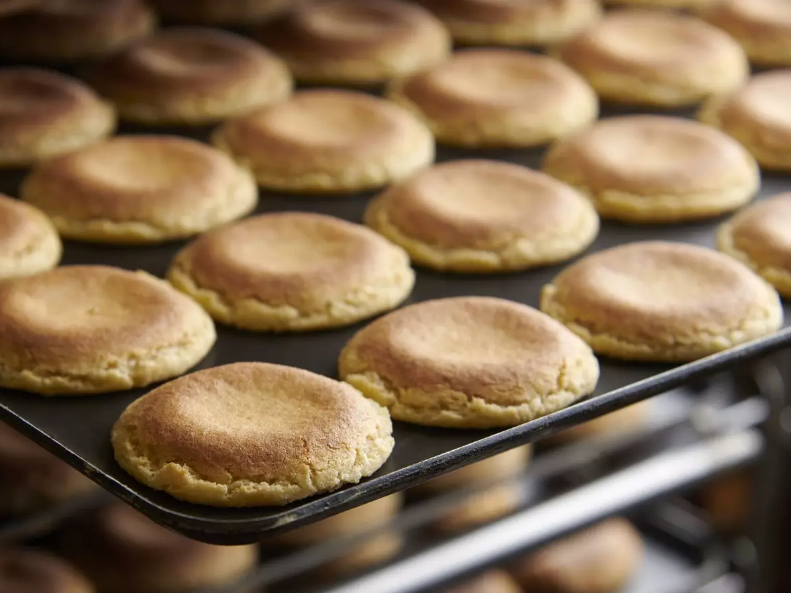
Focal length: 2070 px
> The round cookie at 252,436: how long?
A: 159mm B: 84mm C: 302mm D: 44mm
B
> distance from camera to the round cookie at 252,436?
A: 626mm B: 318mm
A
